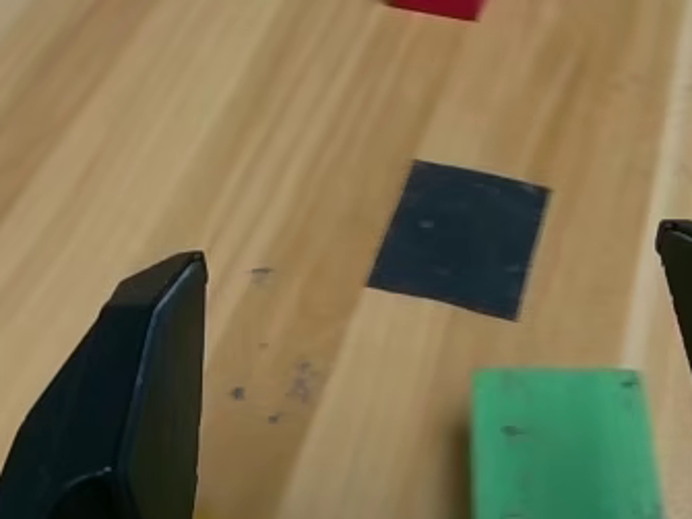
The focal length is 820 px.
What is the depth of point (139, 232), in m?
0.290
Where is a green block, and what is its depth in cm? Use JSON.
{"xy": [567, 486], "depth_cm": 18.1}
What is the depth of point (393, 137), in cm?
30.2
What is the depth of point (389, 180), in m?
0.290
